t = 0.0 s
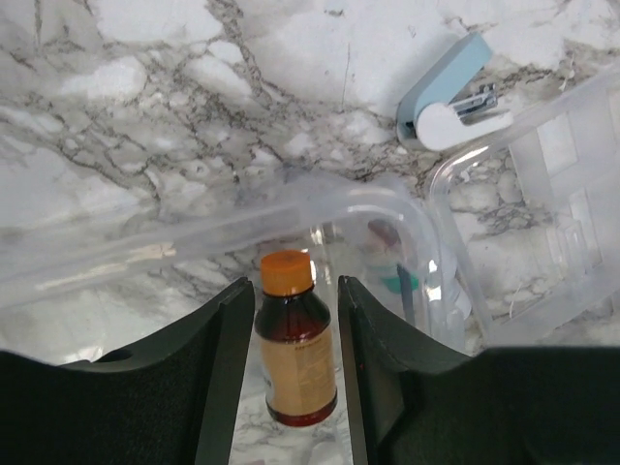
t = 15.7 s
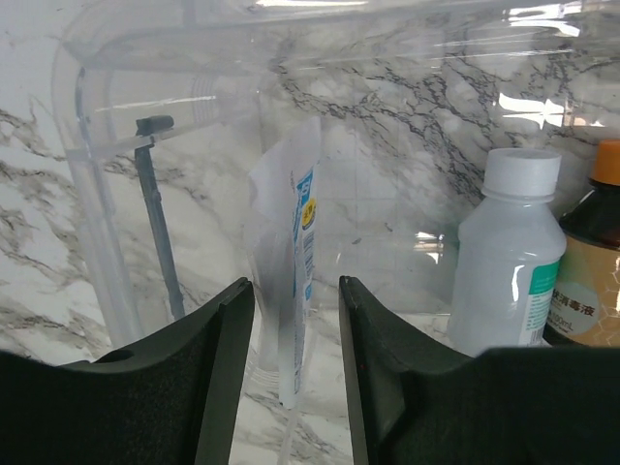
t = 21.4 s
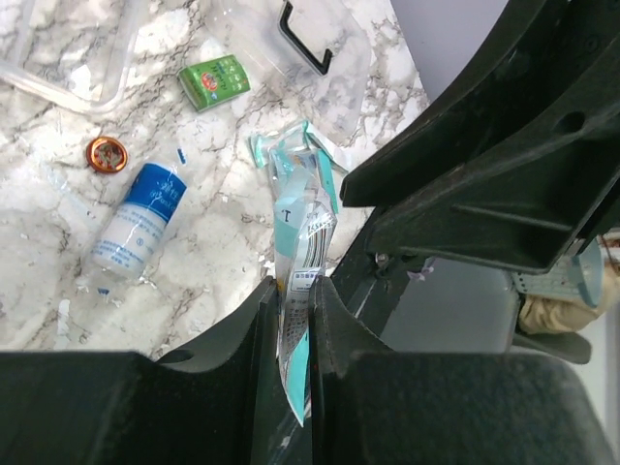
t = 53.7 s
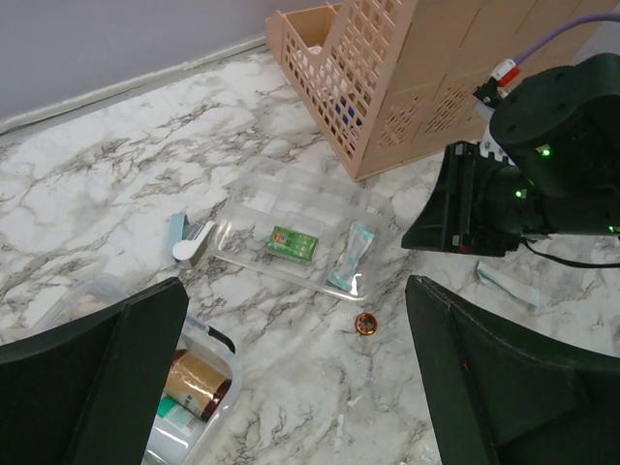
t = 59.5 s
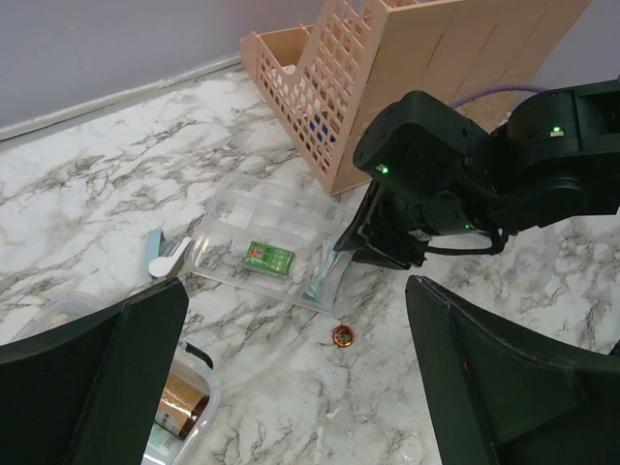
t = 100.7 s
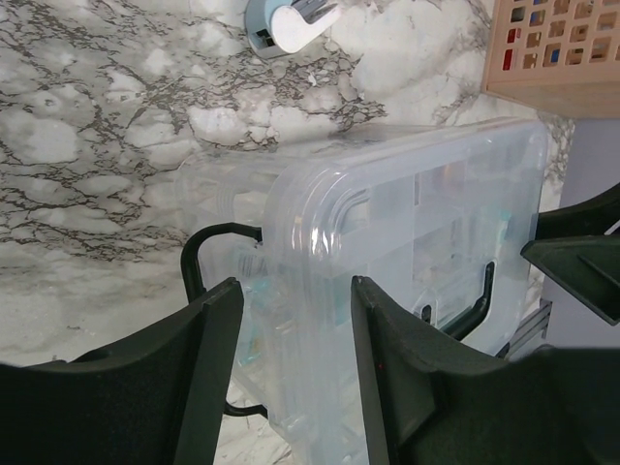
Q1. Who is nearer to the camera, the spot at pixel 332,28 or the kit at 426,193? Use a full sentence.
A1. When the spot at pixel 332,28 and the kit at 426,193 are compared by distance to the camera, the closer is the kit at 426,193.

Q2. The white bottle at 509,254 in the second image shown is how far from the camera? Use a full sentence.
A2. From the lens, the white bottle at 509,254 in the second image shown is about 163 mm away.

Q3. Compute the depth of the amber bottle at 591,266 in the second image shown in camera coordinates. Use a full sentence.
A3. The estimated depth of the amber bottle at 591,266 in the second image shown from the camera is 162 mm.

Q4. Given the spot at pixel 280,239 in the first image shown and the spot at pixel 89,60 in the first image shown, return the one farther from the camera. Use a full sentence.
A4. Of the spot at pixel 280,239 in the first image shown and the spot at pixel 89,60 in the first image shown, the one farther from the camera is the spot at pixel 280,239 in the first image shown.

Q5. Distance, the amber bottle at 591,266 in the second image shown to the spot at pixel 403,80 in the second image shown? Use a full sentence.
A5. Between the amber bottle at 591,266 in the second image shown and the spot at pixel 403,80 in the second image shown, the distance is 119 mm.

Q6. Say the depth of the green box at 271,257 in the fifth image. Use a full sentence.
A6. The estimated depth of the green box at 271,257 in the fifth image from the camera is 471 mm.

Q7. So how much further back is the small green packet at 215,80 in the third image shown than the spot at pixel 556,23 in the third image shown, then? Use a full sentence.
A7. The camera's distance to the small green packet at 215,80 in the third image shown is greater than its distance to the spot at pixel 556,23 in the third image shown by 168 mm.

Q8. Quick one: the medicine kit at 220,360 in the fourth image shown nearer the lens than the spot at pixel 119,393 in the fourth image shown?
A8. No

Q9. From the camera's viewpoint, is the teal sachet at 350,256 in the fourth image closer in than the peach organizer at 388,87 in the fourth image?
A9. No

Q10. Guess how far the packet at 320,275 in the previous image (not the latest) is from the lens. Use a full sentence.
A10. Seen from the camera, the packet at 320,275 in the previous image (not the latest) lies at a depth of 487 mm.

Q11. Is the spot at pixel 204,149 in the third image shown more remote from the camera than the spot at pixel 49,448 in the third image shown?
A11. Yes

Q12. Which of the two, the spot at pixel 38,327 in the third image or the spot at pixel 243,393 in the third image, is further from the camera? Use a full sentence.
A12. Of the spot at pixel 38,327 in the third image and the spot at pixel 243,393 in the third image, the one sitting further away is the spot at pixel 38,327 in the third image.

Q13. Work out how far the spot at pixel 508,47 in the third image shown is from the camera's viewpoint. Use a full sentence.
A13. The camera is separated from the spot at pixel 508,47 in the third image shown by 153 mm.

